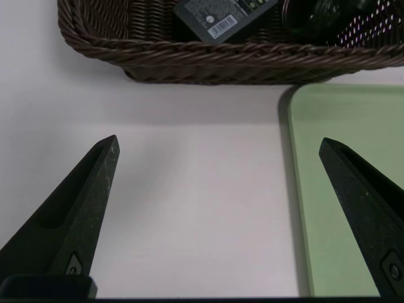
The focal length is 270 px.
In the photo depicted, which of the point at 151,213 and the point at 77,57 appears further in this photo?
the point at 77,57

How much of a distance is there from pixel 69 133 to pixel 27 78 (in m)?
0.082

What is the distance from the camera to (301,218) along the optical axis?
0.886 feet

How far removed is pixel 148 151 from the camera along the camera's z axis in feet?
0.902

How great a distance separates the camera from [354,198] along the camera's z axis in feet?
0.324

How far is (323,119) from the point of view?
0.305m

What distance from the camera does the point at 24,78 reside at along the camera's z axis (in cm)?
28.6

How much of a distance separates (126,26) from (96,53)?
0.127 meters

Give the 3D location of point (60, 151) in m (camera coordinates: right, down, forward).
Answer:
(-0.140, 0.000, 0.265)

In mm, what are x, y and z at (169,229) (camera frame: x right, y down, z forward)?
(-30, 73, 254)

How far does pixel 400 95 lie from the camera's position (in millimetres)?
326

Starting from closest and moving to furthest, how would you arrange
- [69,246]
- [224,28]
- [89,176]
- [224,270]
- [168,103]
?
[69,246] → [89,176] → [224,270] → [224,28] → [168,103]

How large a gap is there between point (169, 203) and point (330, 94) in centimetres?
22.1

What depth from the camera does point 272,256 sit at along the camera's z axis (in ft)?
0.839

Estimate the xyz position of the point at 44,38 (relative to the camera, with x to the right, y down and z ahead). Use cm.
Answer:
(-17.8, -12.8, 30.3)

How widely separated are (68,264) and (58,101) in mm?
254

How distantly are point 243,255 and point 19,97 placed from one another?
0.278m

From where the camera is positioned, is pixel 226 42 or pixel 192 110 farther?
pixel 192 110

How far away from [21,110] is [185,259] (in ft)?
0.732

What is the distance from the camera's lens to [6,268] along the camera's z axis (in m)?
0.061

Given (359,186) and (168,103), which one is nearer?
(359,186)

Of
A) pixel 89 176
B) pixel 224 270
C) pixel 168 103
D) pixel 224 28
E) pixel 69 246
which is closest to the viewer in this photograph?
pixel 69 246

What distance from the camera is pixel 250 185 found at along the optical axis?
275mm
